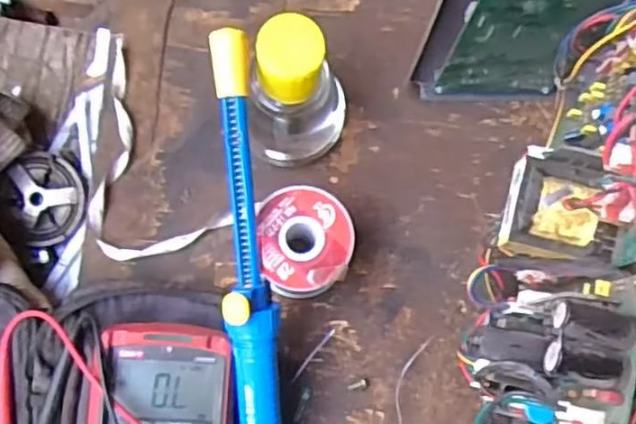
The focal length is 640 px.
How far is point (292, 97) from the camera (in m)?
0.383
